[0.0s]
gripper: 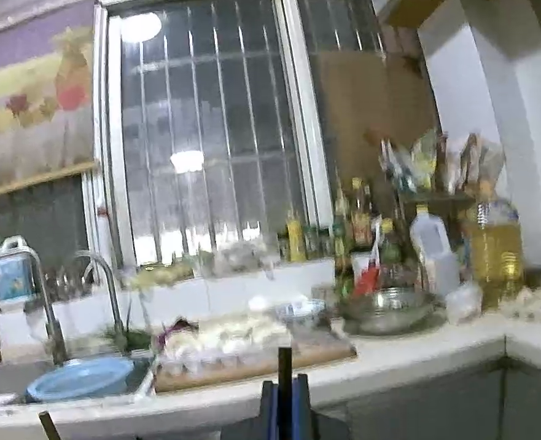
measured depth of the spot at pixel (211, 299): 1.09 m
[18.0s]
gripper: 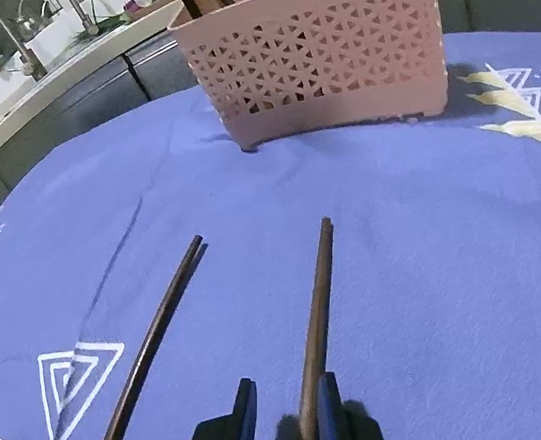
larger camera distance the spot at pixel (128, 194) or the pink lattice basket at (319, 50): the spot at pixel (128, 194)
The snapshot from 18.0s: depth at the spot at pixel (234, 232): 0.21 m
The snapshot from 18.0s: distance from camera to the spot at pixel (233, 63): 0.23 m
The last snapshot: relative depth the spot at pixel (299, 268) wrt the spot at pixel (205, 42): -0.04 m
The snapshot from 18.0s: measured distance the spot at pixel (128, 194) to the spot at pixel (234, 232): 0.13 m
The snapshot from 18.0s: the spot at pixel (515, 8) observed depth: 0.59 m
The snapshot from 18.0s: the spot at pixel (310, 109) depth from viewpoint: 0.24 m
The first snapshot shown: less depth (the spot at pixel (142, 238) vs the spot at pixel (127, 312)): the spot at pixel (127, 312)
